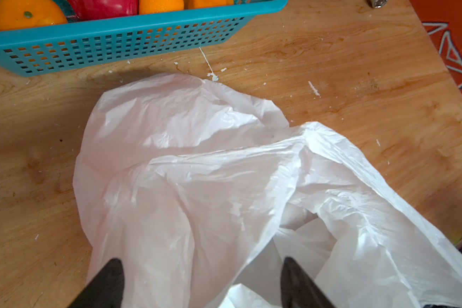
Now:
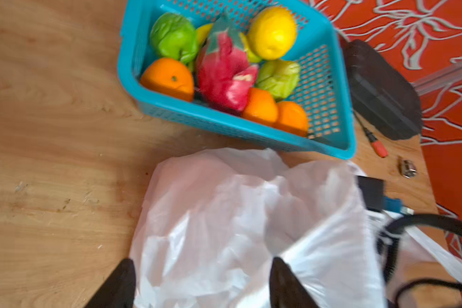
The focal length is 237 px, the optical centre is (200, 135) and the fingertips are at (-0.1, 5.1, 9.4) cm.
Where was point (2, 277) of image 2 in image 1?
out of view
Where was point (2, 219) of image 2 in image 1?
out of view
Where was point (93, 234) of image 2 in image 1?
[24, 228]
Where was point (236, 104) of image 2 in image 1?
[120, 8]
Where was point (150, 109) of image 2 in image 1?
[14, 62]
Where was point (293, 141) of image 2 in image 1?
[213, 15]
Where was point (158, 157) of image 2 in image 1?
[69, 117]
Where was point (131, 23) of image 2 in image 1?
out of view
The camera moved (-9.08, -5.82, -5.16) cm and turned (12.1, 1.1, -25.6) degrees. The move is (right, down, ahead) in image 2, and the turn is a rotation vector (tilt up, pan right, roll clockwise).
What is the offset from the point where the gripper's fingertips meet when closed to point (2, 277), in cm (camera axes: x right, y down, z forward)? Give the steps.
In image 1: out of view, so can't triangulate
Depth: about 22.9 cm
Right of the camera: about -19.2 cm
Down from the camera: about 12.9 cm
Offset = (right, down, depth) - fingertips = (-19.2, 12.9, 22.9) - (-0.1, 5.1, 9.4) = (-19.1, 7.8, 13.5) cm
Would closing now pinch that exact spot? no
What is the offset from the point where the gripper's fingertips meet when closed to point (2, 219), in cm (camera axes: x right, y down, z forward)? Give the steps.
In image 1: out of view, so can't triangulate
Depth: about 24.1 cm
Right of the camera: about -20.2 cm
Down from the camera: about 8.0 cm
Offset = (right, down, depth) - fingertips = (-20.2, 8.0, 24.1) - (-0.1, 5.1, 9.4) = (-20.1, 2.9, 14.7) cm
Would closing now pinch that exact spot? no
